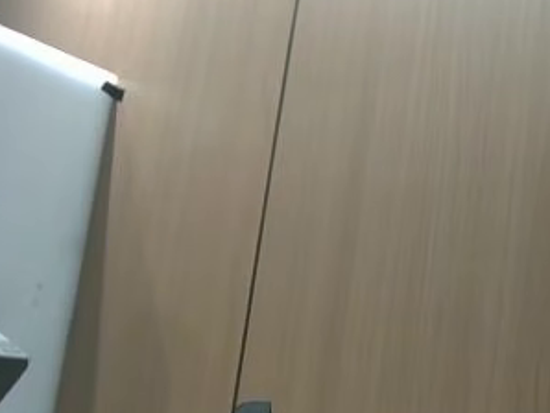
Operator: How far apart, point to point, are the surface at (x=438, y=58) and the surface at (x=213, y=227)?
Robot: About 31.9 cm
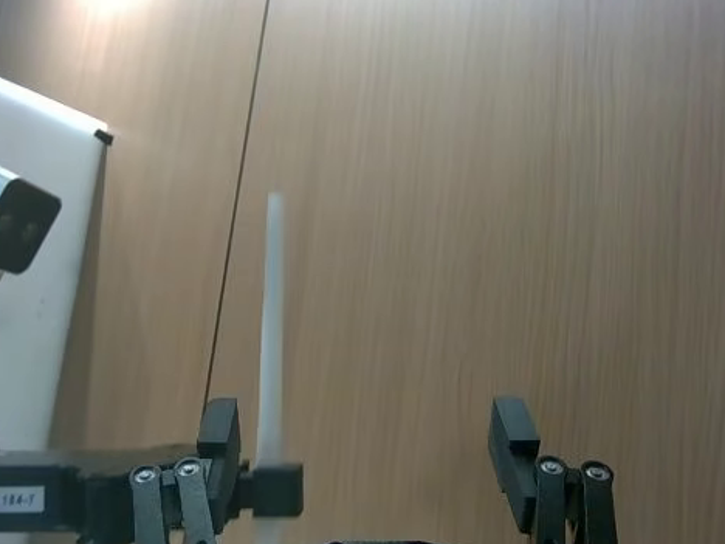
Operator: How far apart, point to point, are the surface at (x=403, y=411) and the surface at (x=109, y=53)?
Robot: About 82.9 cm
